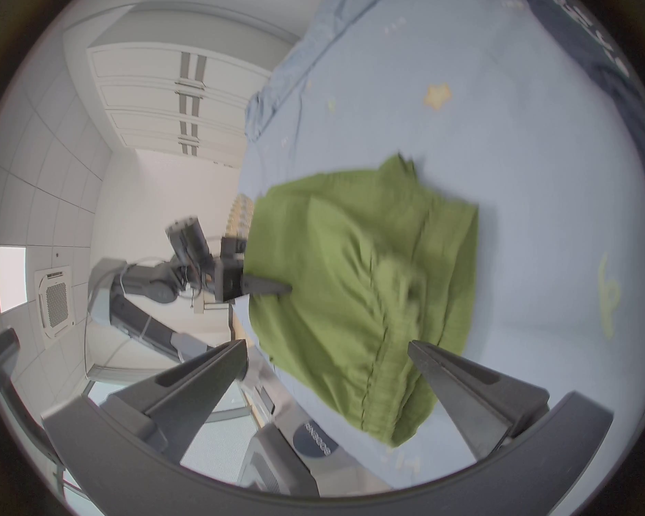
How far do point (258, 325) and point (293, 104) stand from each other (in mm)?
624

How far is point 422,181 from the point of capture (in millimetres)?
146

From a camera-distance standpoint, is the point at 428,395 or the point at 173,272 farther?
the point at 173,272

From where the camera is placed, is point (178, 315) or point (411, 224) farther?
point (178, 315)

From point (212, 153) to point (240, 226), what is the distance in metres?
2.093

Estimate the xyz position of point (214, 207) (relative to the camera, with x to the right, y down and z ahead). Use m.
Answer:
(-1.615, -0.762, 2.360)

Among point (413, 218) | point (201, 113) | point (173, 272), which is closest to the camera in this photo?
point (413, 218)

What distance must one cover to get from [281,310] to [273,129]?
695 mm

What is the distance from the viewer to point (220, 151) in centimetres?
176.3

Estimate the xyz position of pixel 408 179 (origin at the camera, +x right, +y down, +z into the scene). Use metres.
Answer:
(0.081, -0.074, 0.148)

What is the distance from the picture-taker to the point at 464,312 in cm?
10.9

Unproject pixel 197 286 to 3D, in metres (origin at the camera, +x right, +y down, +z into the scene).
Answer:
(-0.204, 0.046, 0.251)

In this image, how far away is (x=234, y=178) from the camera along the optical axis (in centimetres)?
237.6

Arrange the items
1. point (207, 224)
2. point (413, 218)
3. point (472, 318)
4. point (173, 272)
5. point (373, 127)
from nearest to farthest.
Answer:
point (472, 318), point (413, 218), point (373, 127), point (173, 272), point (207, 224)

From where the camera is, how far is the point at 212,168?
2.136 m

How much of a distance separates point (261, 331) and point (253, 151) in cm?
98.3

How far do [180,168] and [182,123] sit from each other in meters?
0.947

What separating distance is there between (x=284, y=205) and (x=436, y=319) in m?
0.209

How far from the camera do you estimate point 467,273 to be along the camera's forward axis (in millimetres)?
111

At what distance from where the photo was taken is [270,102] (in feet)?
2.005

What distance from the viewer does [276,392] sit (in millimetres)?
343

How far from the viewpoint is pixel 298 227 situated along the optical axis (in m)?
0.226

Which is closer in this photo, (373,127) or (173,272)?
(373,127)
